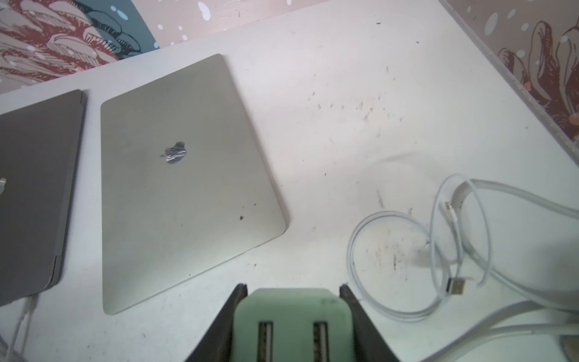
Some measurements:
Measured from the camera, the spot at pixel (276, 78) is 32.8 cm away.
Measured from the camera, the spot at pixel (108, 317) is 22.5 cm away.
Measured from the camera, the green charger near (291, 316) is 6.4 cm away.
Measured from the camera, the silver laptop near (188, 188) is 25.9 cm away.
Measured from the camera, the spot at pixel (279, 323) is 6.3 cm away.
